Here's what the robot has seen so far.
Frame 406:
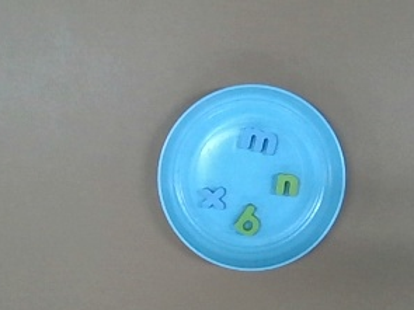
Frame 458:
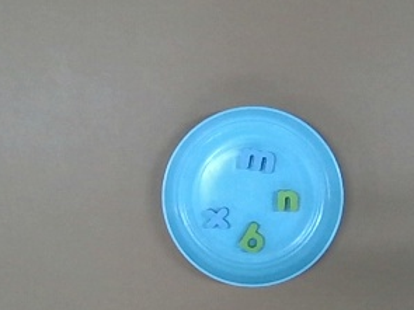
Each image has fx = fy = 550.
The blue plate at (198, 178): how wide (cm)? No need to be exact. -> 20 centimeters
